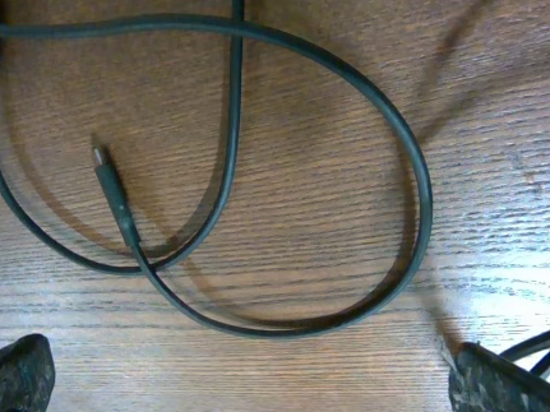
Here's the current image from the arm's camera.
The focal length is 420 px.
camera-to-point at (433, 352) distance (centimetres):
17.2
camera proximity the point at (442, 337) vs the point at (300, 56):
point at (300, 56)
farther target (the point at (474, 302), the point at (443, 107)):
point at (474, 302)
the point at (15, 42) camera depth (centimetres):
15.5
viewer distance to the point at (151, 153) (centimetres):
16.2
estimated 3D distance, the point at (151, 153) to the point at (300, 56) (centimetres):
6.9
